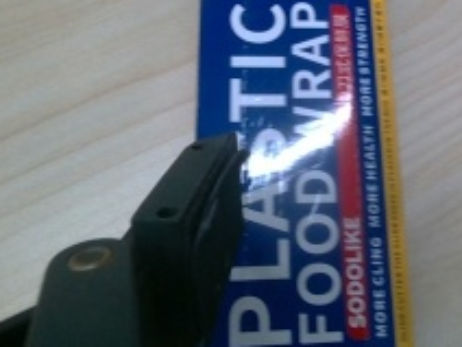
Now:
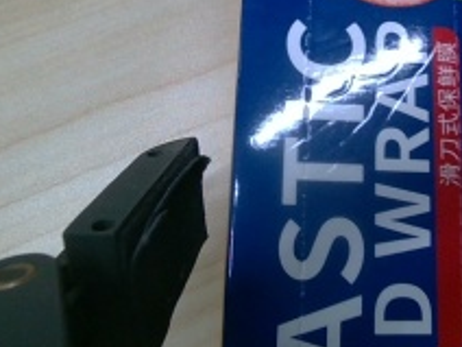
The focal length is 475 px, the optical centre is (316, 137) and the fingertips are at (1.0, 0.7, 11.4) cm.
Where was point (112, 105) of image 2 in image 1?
[113, 91]
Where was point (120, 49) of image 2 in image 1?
[118, 49]
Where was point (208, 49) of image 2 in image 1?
[183, 46]
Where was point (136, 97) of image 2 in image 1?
[131, 84]
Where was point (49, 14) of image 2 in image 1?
[63, 26]
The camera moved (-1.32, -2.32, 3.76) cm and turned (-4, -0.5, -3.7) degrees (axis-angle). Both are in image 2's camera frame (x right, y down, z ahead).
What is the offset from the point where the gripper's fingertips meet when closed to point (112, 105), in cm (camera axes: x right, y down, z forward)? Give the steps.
Same point in image 1: (113, 91)
Lens distortion: small
Without the rotation = (113, 91) rotated by (4, 0.5, 3.7) degrees = (120, 44)
Shift in y = 44 − 105 = -61 px
Pixels from centre = 44 − 137 = -93 px
Depth = (focal length × move down − pixels from centre × move ahead) ÷ shift = (475 × (-2.32) − (-93) × 3.76) ÷ (-61) = (-1102 − (-349.68)) ÷ (-61) = -752.32 ÷ (-61) = 12.3 cm
Right of the camera = (x − centre x) × depth ÷ focal length = (112 − 316) × 12.3 ÷ 475 = -5.3 cm
Down from the camera = (y − centre y) × depth ÷ focal length = (105 − 137) × 12.3 ÷ 475 = -0.8 cm
From the fingertips = (right, down, depth) − fingertips = (-5.3, -0.8, 12.3) − (1.0, 0.7, 11.4) = (-6.3, -1.5, 0.9) cm
Is that point where the fingertips would close? no
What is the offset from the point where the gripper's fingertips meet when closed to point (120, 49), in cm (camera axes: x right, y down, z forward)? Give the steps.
Same point in image 1: (118, 49)
Lens distortion: small
Without the rotation = (118, 49) rotated by (4, 0.5, 3.7) degrees = (127, 2)
Shift in y = 2 − 49 = -47 px
Pixels from centre = 2 − 137 = -135 px
Depth = (focal length × move down − pixels from centre × move ahead) ÷ shift = (475 × (-2.32) − (-135) × 3.76) ÷ (-47) = (-1102 − (-507.6)) ÷ (-47) = -594.4 ÷ (-47) = 12.6 cm
Right of the camera = (x − centre x) × depth ÷ focal length = (120 − 316) × 12.6 ÷ 475 = -5.2 cm
Down from the camera = (y − centre y) × depth ÷ focal length = (49 − 137) × 12.6 ÷ 475 = -2.3 cm
From the fingertips = (right, down, depth) − fingertips = (-5.2, -2.3, 12.6) − (1.0, 0.7, 11.4) = (-6.2, -3.0, 1.2) cm
Is that point where the fingertips would close? no
